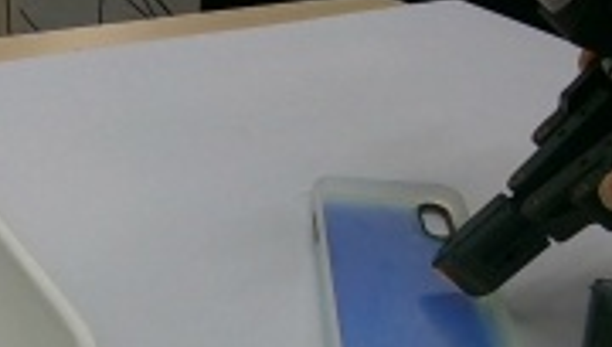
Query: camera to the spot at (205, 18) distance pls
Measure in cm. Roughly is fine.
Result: 65
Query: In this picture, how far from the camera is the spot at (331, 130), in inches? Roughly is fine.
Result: 18
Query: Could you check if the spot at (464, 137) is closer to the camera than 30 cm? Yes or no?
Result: No.
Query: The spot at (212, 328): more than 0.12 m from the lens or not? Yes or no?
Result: Yes.
